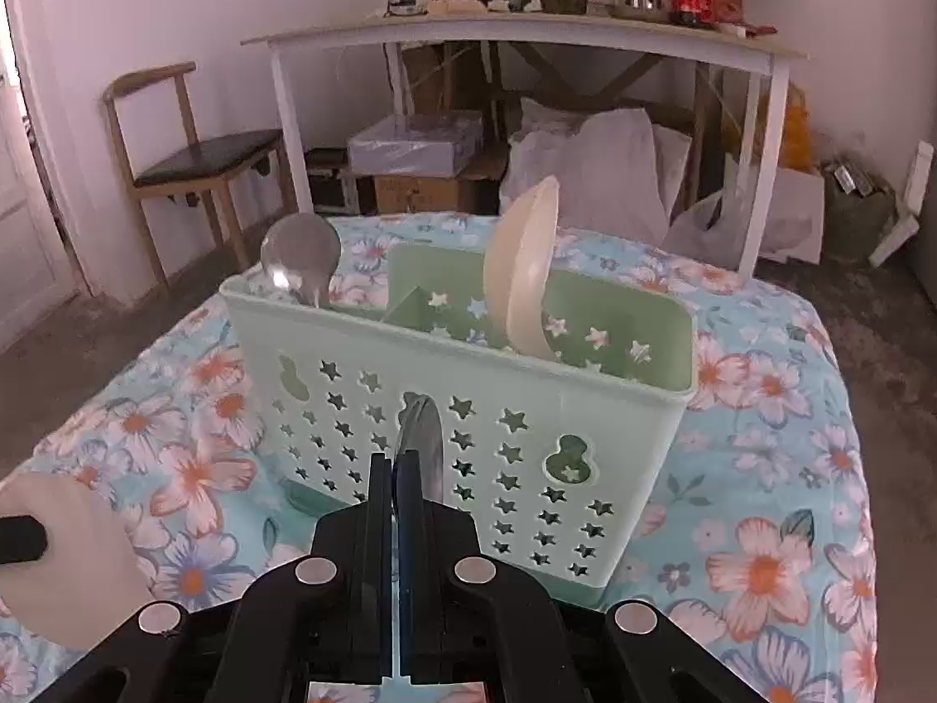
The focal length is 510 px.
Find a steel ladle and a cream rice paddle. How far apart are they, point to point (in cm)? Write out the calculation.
Steel ladle: at (300, 255), depth ≈ 26.5 cm
Cream rice paddle: at (521, 266), depth ≈ 14.7 cm
Difference in the image plane ≈ 9.3 cm
Depth difference = 26.5 − 14.7 = 11.8 cm
Distance = √(difference in the image plane² + depth difference²) = √(9.3² + 11.8²) = 15.0 cm
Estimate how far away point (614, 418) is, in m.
0.146
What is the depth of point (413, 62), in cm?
154.0
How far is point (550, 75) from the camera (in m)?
1.592
